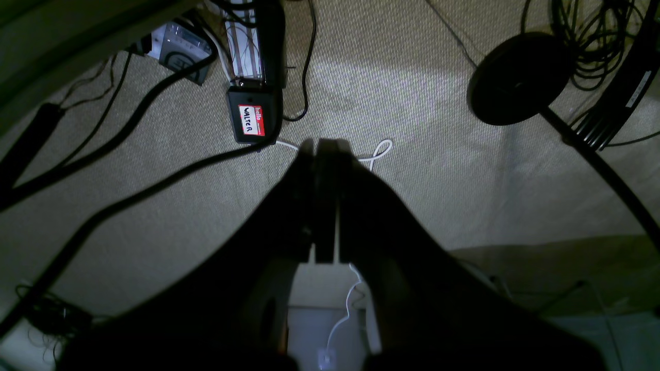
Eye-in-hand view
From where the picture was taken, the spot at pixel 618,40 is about 509 millimetres away.
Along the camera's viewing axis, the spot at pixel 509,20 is 485 millimetres out.
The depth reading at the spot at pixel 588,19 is 487 millimetres.
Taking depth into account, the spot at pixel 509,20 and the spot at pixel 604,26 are 179 millimetres apart.
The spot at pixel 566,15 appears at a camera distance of 483 millimetres.
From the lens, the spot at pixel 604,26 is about 495 millimetres away.
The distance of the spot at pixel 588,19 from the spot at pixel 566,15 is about 44 millimetres.
